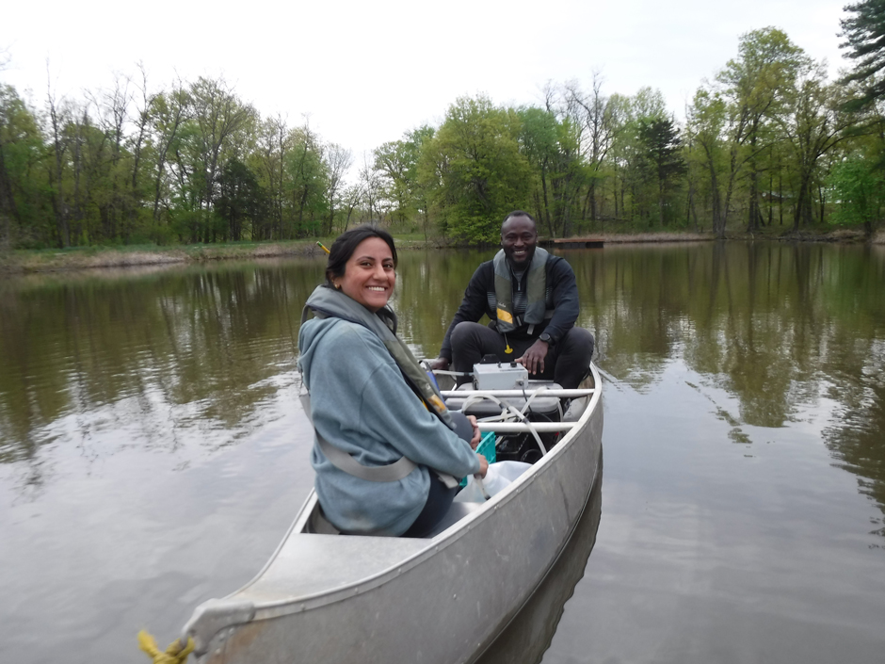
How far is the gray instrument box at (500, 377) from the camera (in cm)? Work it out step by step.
Edges: (473, 377), (528, 375)
Actual size ≈ 36.7 cm
Size in pixels = √((528 − 473)² + (377 − 375)²) = 55 px
Focal length ≈ 620 px
Depth = focal length × actual size ÷ size in pixels = 620 × 36.7 ÷ 55 = 413.7 cm
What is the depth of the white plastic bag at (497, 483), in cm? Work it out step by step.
Edges: (455, 501), (521, 462)
Actual size ≈ 33.5 cm
Size in pixels = √((521 − 455)² + (501 − 462)²) = 77 px
Depth = focal length × actual size ÷ size in pixels = 620 × 33.5 ÷ 77 = 269.7 cm
